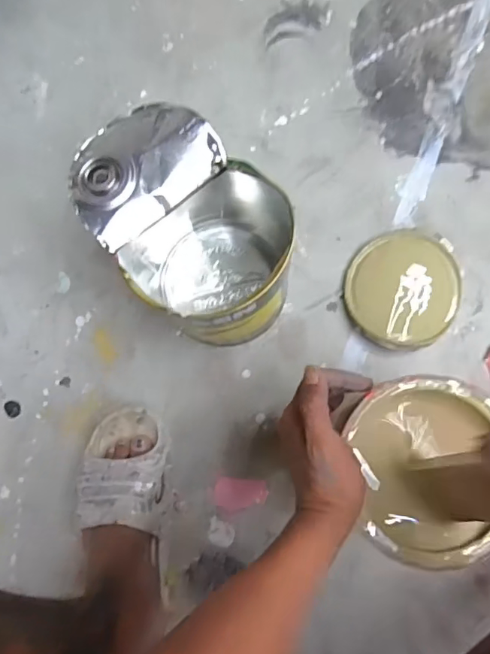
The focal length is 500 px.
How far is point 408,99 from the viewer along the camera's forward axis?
0.707 metres

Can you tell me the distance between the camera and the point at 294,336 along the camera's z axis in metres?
0.668

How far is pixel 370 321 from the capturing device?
2.130ft

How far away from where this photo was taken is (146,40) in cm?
73.5

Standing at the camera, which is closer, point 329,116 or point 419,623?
point 419,623

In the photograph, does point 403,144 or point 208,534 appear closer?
point 208,534

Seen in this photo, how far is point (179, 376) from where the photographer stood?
2.170 feet

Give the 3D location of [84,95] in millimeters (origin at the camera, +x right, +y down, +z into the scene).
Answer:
(-230, -333, 725)

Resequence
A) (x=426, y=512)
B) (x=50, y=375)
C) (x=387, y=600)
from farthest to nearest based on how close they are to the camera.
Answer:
1. (x=50, y=375)
2. (x=387, y=600)
3. (x=426, y=512)

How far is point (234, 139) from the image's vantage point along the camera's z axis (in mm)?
703

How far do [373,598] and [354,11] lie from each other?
0.787m

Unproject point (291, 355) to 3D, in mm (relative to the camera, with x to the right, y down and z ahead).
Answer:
(62, 38, 664)

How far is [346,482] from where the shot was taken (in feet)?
1.273

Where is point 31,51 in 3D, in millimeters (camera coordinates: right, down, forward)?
(-310, -401, 735)

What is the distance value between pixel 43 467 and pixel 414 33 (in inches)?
30.72

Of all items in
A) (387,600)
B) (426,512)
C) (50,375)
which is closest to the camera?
(426,512)

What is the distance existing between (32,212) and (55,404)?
26.6cm

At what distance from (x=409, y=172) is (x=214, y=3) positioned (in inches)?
14.87

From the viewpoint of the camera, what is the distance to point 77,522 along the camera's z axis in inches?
23.80

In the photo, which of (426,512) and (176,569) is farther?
(176,569)

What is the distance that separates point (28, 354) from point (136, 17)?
0.512m

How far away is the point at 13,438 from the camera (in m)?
0.656

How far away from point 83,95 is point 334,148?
36.7 cm
